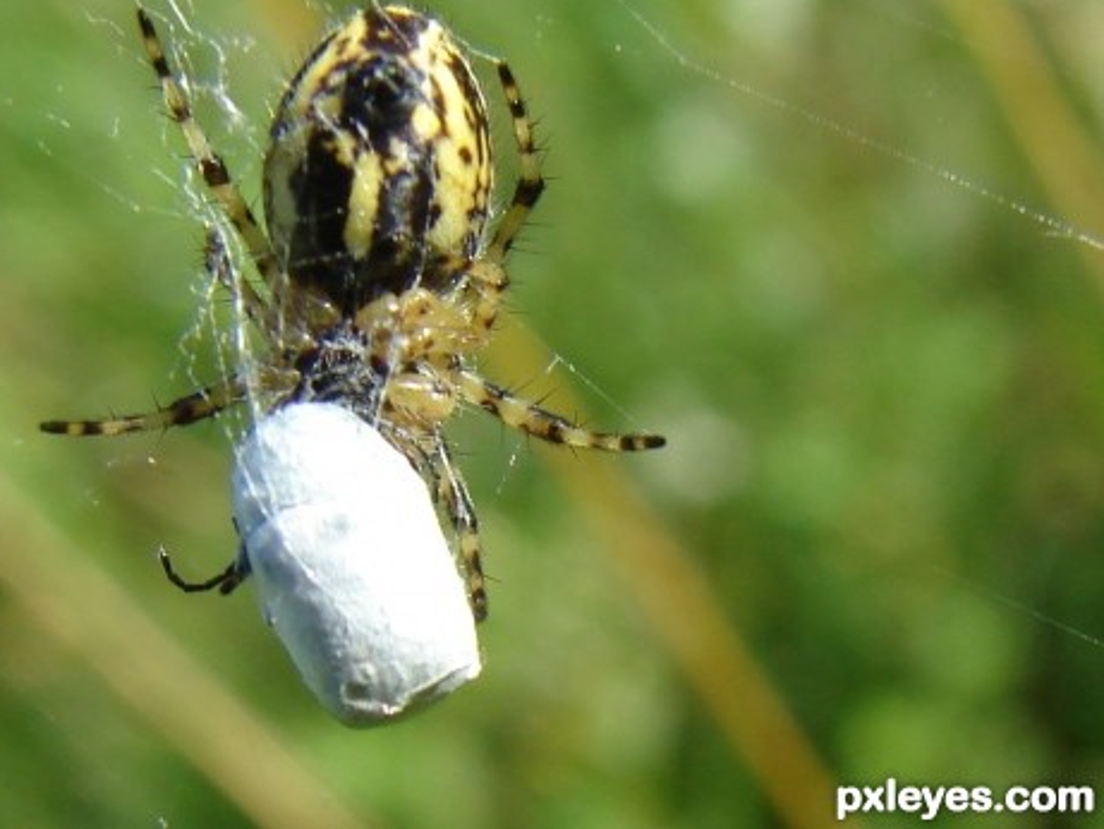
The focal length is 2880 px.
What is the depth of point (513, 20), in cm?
11.4
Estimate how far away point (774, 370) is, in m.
0.110
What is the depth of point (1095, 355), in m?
0.107
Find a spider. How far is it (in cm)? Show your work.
Pixel: (372, 255)
Edges: (358, 15), (477, 619)
Span in pixels = sqrt((477 - 358)^2 + (619 - 15)^2) = 616 px
Real span: about 1.8 cm
Distance = focal length * real span / span in pixels = 2880 * 1.8 / 616 = 8.4 cm
